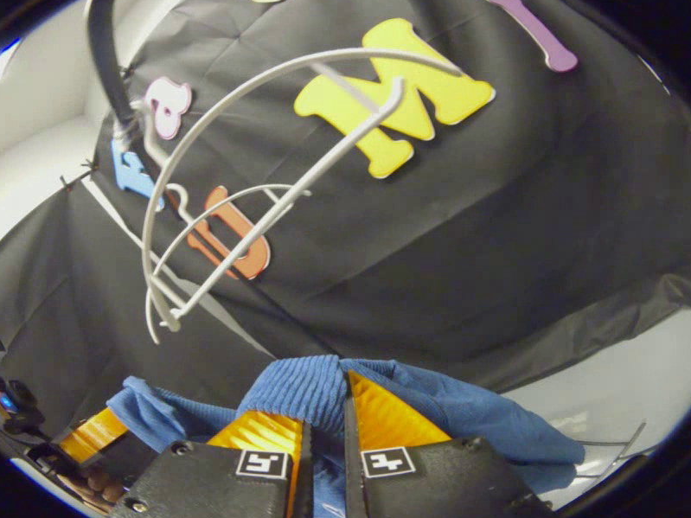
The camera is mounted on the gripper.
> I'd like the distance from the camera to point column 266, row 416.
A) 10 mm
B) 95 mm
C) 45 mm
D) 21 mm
B
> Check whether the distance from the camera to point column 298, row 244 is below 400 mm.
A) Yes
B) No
B
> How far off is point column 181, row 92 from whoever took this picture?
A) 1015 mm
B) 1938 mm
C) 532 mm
C
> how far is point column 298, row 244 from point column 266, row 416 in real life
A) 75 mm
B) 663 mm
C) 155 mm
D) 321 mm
B
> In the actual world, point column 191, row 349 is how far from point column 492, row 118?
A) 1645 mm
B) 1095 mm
B
